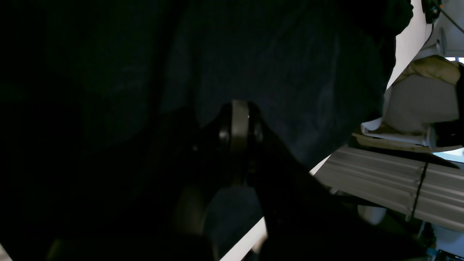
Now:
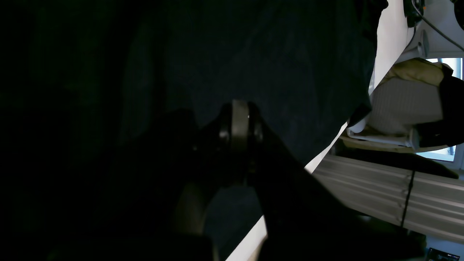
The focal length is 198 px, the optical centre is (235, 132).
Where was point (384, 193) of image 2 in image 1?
[396, 183]
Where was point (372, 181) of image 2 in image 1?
[384, 172]
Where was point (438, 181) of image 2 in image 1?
[451, 173]
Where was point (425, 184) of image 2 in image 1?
[437, 175]
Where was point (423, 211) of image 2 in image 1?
[434, 200]
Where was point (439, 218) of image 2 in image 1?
[450, 208]
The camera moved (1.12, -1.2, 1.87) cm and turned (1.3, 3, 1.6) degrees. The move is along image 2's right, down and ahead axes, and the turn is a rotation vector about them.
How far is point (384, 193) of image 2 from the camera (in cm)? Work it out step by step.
Match in image 1: (396, 183)
Lens distortion: small
With the camera's turn undone = (396, 183) rotated by (-1.3, -3, -1.6) degrees = (382, 181)
Parallax in y = 181 - 193 = -12 px
Pixels from centre = 181 - 132 = 49 px
Depth = (focal length · move down - pixels from centre · move ahead) / parallax = (198 · (-1.2) - 49 · 1.87) / (-12) = (-237.6 - 91.63) / (-12) = -329.23 / (-12) = 27.4 cm
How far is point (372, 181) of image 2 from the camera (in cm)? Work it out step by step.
Match in image 1: (384, 172)
Lens distortion: small
With the camera's turn undone = (384, 172) rotated by (-1.3, -3, -1.6) degrees = (370, 171)
Parallax in y = 171 - 181 = -10 px
Pixels from centre = 171 - 132 = 39 px
Depth = (focal length · move down - pixels from centre · move ahead) / parallax = (198 · (-1.2) - 39 · 1.87) / (-10) = (-237.6 - 72.93) / (-10) = -310.53 / (-10) = 31.1 cm
